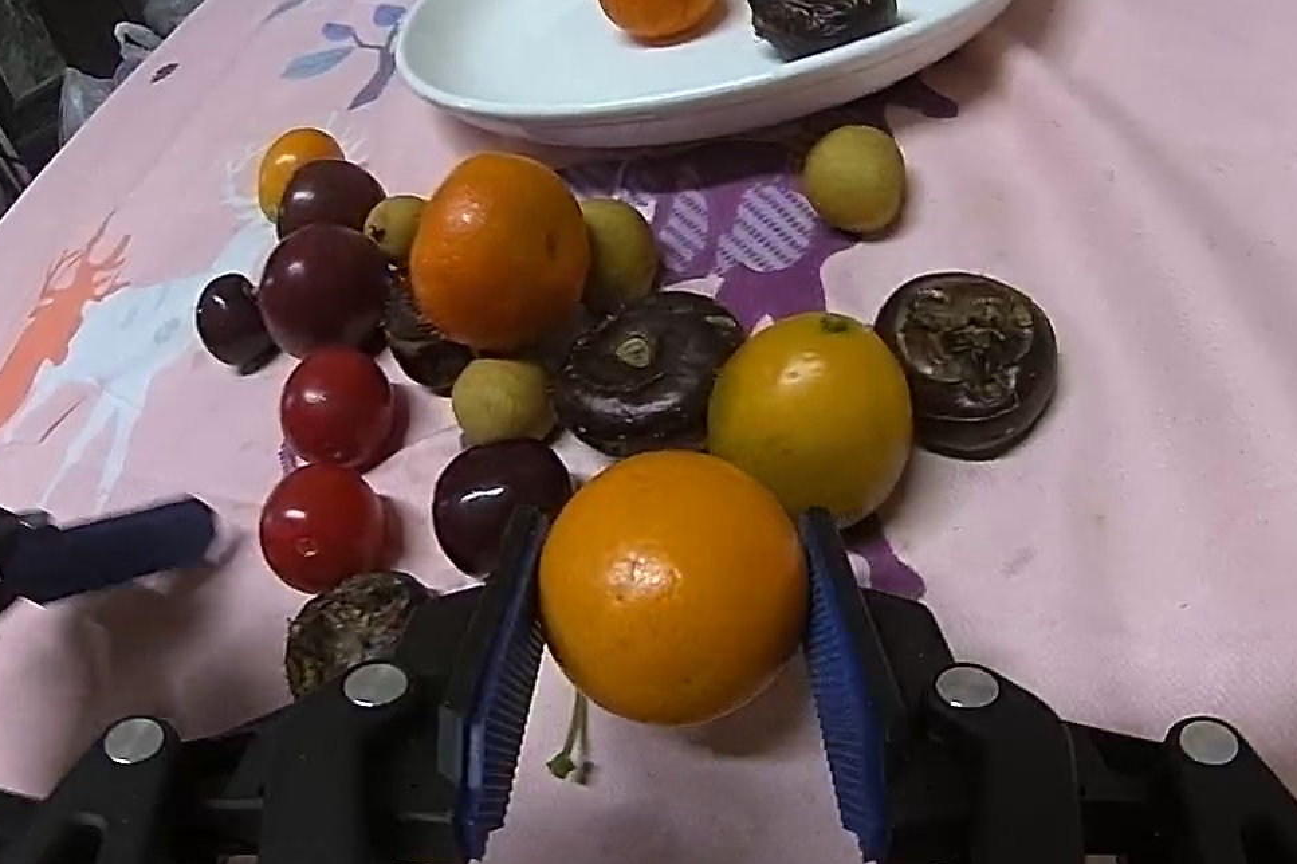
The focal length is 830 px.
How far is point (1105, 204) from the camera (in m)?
0.180
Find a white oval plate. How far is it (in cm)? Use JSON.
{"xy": [509, 40], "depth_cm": 33.3}
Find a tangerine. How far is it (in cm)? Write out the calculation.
Position in the image: (672, 561)
Endpoints: (539, 588), (805, 588)
Size in pixels = 805 - 539 = 266 px
Real size ≈ 3.4 cm
Depth = focal length × real size / size in pixels = 830 × 3.4 / 266 = 10.6 cm
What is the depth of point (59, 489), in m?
0.233
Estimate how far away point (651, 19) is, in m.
0.278
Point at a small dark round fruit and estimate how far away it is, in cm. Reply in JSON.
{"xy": [486, 483], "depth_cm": 15.6}
